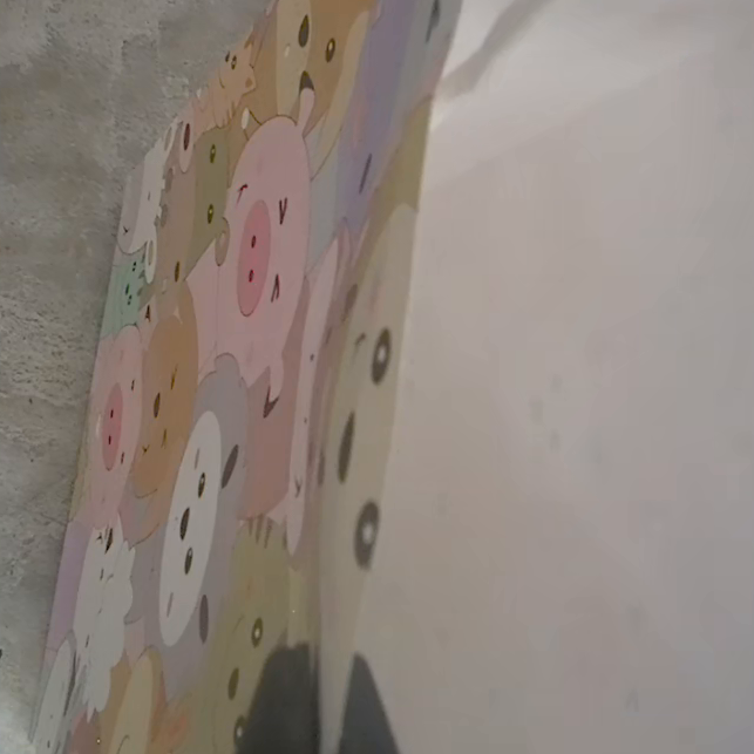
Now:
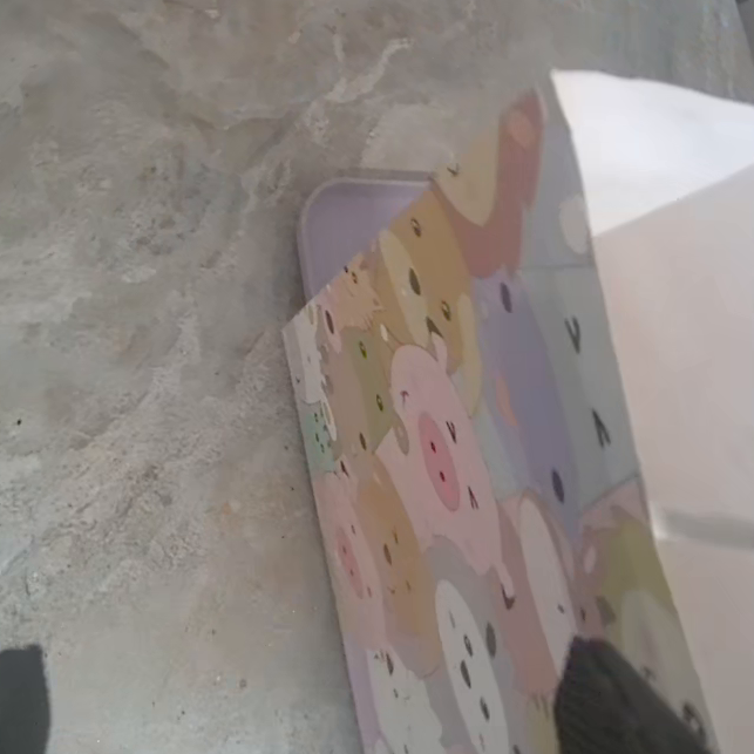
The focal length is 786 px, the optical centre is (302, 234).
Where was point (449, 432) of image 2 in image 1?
moved
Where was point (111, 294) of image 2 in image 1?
hidden
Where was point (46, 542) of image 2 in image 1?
hidden
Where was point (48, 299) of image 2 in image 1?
hidden
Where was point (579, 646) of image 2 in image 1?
on the gripper
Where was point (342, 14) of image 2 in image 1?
out of view
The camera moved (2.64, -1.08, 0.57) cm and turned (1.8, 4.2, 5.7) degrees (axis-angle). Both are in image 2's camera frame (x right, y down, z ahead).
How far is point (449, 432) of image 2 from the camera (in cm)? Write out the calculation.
In image 1: it moved, so can't triangulate
Depth ≈ 16.9 cm
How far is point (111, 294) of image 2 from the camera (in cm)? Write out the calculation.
In image 1: hidden, so can't triangulate
Depth ≈ 36.2 cm
